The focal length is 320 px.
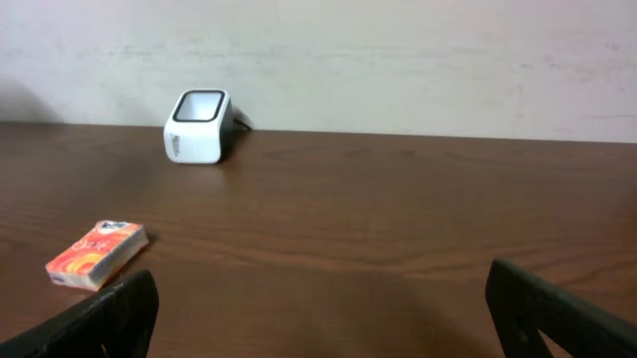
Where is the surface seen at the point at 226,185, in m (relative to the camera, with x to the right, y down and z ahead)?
(-0.125, 0.011, 0.455)

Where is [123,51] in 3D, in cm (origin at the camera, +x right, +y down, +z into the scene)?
(-34.6, -22.8, 57.8)

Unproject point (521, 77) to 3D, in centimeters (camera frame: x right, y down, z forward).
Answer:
(33.9, -16.6, 52.7)

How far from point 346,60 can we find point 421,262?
0.363 meters

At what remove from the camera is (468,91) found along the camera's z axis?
54.8 cm

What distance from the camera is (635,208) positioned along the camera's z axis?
39.9 cm

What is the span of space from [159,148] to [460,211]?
486 mm

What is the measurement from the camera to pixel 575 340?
0.064 meters

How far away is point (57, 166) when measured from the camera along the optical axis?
505mm

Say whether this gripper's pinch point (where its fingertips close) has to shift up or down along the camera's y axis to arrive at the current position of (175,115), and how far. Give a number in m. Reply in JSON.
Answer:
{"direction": "up", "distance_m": 0.132}

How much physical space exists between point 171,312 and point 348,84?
0.440 m

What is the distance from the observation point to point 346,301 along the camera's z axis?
0.285 metres

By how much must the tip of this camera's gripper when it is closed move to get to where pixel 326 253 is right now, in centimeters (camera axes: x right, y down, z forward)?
(1.2, 4.4, 24.2)

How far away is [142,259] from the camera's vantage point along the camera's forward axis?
0.333 meters

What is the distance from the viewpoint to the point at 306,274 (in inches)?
12.26

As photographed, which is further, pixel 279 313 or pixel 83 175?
pixel 83 175

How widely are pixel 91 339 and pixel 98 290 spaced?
284mm

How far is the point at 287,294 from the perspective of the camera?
29.2cm

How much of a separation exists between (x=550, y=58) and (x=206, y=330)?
2.007ft

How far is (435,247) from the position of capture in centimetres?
34.2

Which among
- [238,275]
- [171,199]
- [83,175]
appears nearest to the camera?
[238,275]

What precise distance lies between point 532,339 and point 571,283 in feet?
0.944

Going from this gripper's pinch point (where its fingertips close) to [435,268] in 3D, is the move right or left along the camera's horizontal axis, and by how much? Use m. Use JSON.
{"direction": "right", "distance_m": 0.118}

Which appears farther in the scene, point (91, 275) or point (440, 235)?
point (440, 235)

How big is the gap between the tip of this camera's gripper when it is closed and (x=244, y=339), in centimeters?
19.4

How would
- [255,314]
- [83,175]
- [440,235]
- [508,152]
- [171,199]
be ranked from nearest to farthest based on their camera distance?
[255,314]
[440,235]
[171,199]
[83,175]
[508,152]
